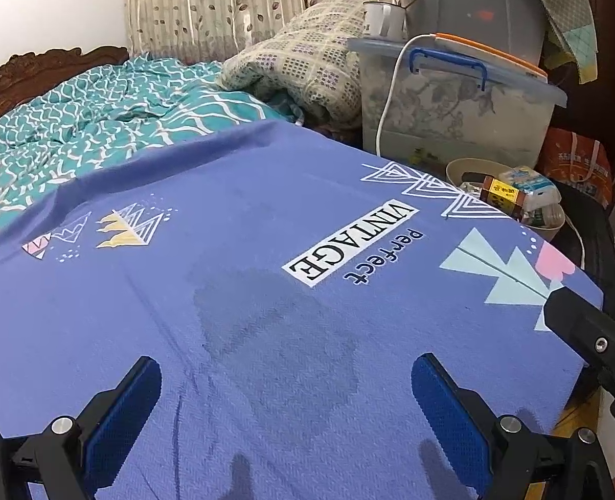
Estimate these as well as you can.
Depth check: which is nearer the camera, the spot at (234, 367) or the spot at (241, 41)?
the spot at (234, 367)
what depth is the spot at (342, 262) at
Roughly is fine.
around 28cm
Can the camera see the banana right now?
no
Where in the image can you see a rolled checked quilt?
(307, 59)
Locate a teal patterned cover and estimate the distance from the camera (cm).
(103, 126), 91cm
